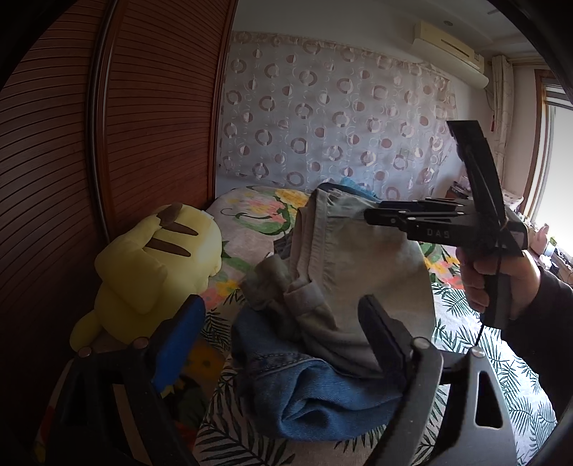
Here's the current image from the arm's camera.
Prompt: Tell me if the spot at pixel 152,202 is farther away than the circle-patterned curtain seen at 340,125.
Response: No

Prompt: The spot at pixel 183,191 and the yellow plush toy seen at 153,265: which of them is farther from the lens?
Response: The spot at pixel 183,191

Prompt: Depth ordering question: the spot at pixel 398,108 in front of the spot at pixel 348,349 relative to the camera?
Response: No

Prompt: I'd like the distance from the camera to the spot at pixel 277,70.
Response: 148.8 cm

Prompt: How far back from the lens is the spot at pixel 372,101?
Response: 150.1 cm

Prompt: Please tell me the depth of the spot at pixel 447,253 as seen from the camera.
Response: 102.6 cm

